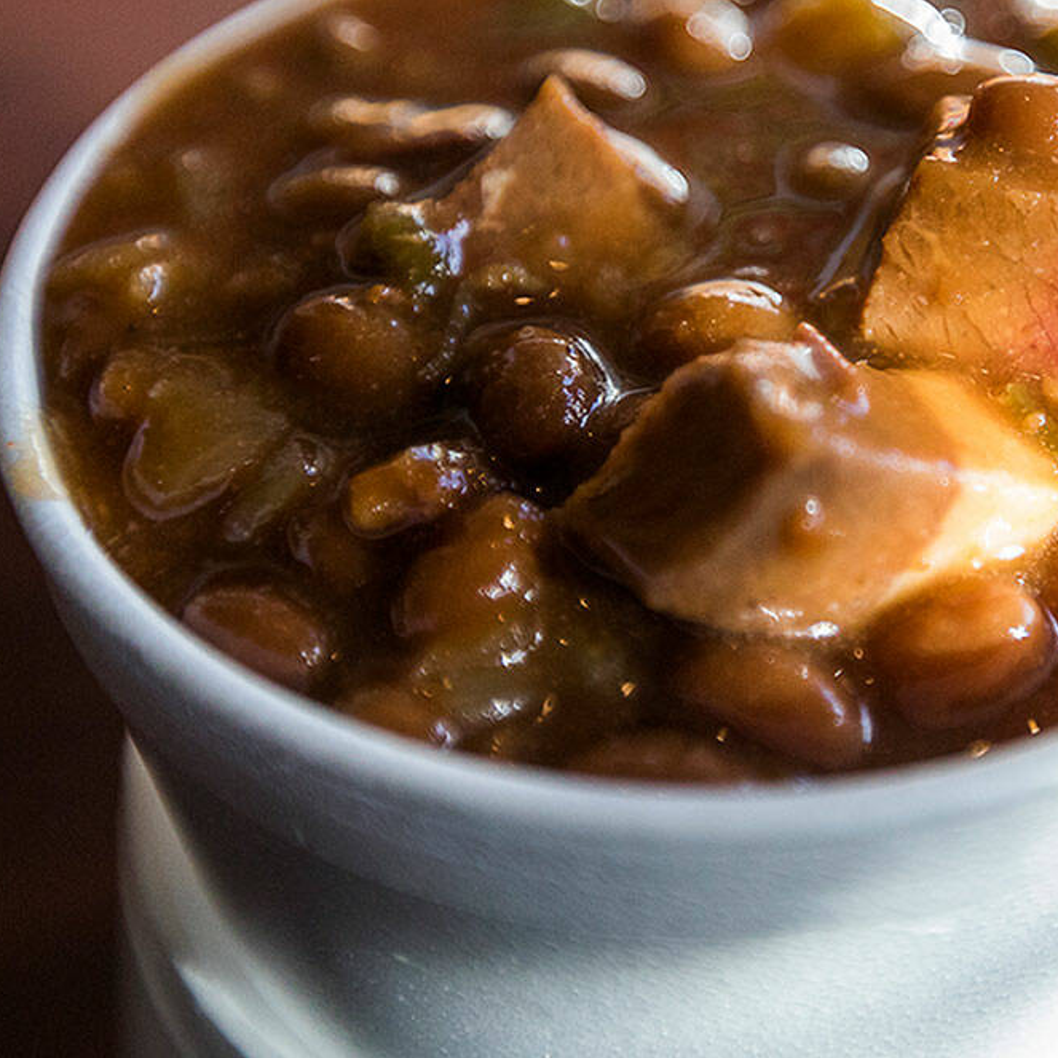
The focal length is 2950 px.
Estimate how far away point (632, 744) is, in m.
0.173
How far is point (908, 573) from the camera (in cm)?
18.0
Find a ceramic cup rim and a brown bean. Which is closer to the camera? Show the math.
Ceramic cup rim: at (672, 806), depth ≈ 16.1 cm
Brown bean: at (407, 125), depth ≈ 21.3 cm
Depths: 16.1 < 21.3
Closer: ceramic cup rim
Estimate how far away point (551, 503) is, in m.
0.188
